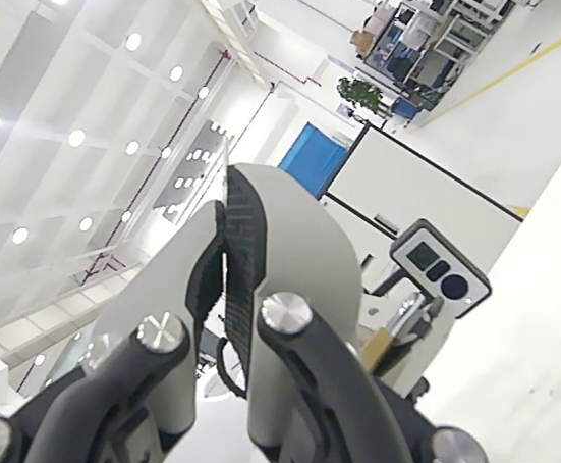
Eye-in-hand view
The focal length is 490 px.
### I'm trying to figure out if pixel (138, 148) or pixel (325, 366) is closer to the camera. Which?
pixel (325, 366)

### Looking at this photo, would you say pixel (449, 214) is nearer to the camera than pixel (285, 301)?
no

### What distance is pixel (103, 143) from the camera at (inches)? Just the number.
203.8

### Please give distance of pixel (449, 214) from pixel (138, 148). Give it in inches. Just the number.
175.9

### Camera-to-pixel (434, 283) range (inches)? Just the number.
14.0

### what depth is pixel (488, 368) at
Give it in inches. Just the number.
19.2

